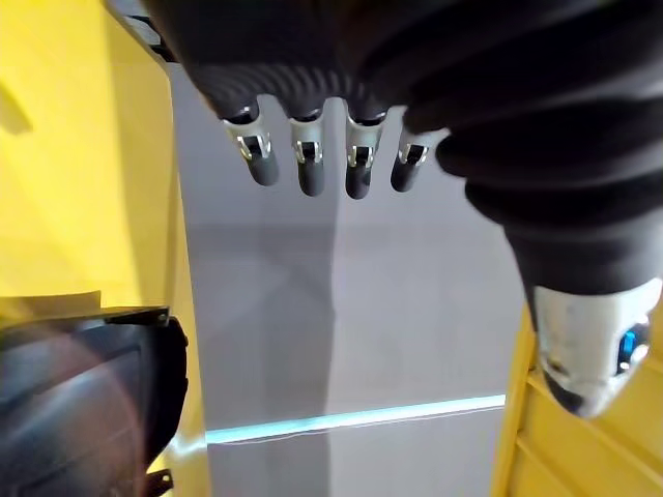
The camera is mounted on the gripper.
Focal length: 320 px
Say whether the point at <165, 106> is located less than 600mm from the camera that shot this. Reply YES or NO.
YES
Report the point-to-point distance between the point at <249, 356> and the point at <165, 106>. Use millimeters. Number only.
581
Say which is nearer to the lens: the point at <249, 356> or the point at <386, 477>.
point at <249, 356>
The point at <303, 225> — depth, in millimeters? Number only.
767
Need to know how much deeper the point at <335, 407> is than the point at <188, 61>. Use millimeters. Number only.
843
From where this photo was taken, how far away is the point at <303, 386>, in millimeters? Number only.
869
